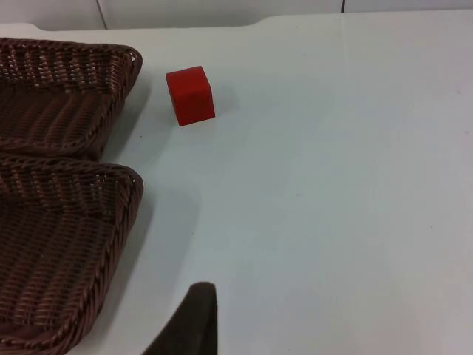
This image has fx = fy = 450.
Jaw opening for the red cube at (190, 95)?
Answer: 51 mm
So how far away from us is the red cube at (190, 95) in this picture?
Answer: 552 mm
